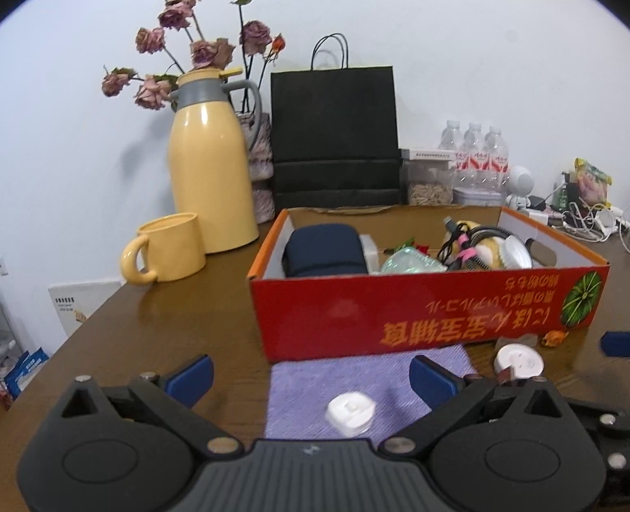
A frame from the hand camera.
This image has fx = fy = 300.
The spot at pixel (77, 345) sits twenty-four centimetres from the camera.
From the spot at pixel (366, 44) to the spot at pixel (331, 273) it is sixty-three centimetres.
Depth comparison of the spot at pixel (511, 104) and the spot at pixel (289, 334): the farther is the spot at pixel (511, 104).
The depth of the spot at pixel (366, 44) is fifty-eight centimetres.
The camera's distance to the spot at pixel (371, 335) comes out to twenty centimetres.
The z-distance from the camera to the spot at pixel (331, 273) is twenty-five centimetres.
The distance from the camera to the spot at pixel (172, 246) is thirty-seven centimetres.
